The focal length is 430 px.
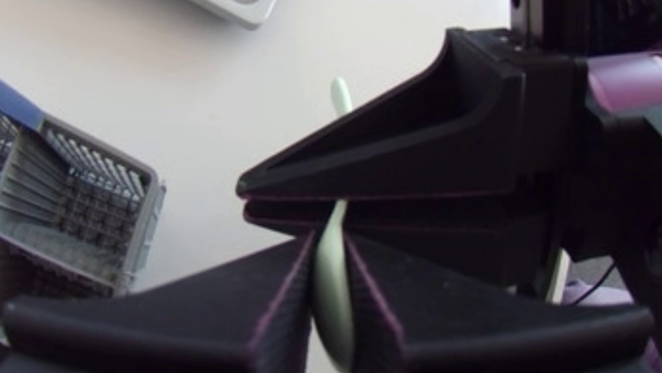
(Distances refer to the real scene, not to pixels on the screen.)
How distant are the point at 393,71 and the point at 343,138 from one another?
27.0 cm

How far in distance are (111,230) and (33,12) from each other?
0.195 m

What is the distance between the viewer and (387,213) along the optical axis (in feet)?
0.421

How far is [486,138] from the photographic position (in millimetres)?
100

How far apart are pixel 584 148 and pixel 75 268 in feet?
0.692

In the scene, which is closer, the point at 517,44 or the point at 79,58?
the point at 517,44

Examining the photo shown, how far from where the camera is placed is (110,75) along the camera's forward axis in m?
0.295

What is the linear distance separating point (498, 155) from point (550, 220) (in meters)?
0.040

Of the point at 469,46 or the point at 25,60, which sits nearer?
the point at 469,46

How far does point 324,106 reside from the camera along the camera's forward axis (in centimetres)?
35.5

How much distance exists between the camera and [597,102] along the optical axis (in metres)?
0.100

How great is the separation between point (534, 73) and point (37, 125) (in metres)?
0.187

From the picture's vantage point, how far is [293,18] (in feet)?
1.172

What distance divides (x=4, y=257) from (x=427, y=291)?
216 mm

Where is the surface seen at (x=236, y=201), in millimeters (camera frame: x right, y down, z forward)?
(-70, 12, 318)

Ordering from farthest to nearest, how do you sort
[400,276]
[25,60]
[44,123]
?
[25,60], [44,123], [400,276]

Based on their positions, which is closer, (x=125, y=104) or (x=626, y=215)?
(x=626, y=215)

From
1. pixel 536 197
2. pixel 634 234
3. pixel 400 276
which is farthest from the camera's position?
pixel 536 197

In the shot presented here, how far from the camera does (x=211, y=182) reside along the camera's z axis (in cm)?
31.3

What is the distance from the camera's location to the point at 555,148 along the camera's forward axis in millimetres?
105

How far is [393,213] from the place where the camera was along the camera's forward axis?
0.420 ft

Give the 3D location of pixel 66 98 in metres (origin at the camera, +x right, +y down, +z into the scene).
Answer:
(-0.202, -0.061, 0.281)

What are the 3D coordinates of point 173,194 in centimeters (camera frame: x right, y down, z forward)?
(-11.5, 0.8, 30.2)
